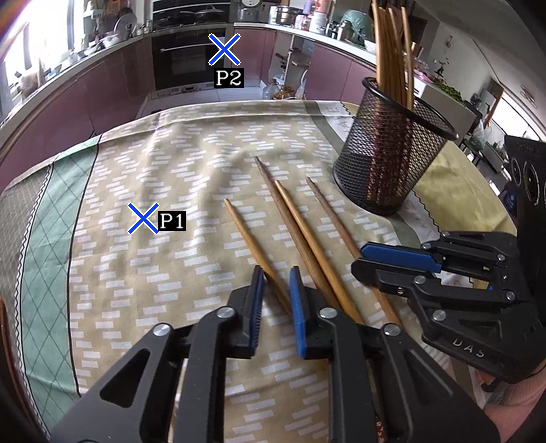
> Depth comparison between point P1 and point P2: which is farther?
Of the two, point P1 and point P2, the farther is point P2.
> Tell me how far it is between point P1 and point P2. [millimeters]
Measured in 3D, the distance from point P1 to point P2 is 2260 millimetres.
